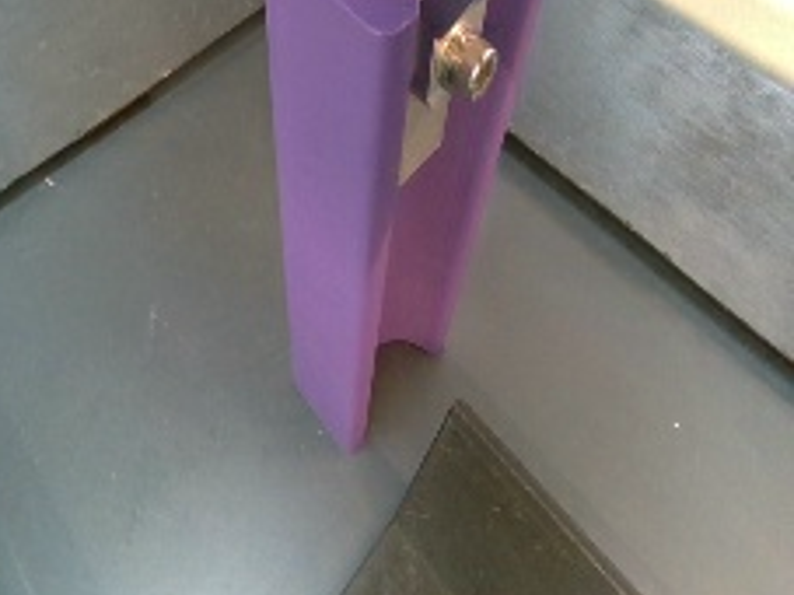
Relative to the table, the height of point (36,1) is 5 cm.
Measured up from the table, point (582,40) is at 4 cm.
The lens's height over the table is 20 cm.
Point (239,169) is 0 cm above the table.
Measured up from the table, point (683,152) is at 3 cm.
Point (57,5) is 4 cm above the table.
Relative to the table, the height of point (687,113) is 4 cm.
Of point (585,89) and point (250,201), point (250,201) is lower.
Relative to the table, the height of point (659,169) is 3 cm.
